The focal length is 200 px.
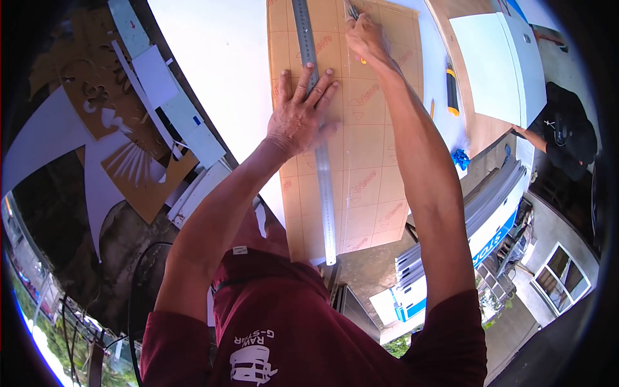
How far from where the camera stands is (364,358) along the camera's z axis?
0.566 feet

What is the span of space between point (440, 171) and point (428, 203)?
0.043m

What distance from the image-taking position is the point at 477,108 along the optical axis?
50.8 cm

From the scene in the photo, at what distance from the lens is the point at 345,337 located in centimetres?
21.4

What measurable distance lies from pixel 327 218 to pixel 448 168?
314 mm

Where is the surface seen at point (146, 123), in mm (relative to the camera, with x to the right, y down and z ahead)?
(-865, -417, 766)

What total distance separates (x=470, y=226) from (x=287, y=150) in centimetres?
72.1

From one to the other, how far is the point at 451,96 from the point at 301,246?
57.5 cm

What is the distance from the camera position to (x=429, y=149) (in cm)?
20.7

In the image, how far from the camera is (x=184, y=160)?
0.947 m

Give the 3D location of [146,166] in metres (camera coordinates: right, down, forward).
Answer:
(-0.794, -0.167, 0.749)

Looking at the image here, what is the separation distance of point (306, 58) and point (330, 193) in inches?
11.41

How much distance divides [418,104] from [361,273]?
1.888 metres

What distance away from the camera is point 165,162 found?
86.1 cm

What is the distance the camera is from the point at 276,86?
31.3 centimetres

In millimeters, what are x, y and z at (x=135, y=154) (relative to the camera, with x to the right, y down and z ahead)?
(-832, -223, 686)

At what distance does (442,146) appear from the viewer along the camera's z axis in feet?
0.657

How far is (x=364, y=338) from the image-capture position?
0.238 m
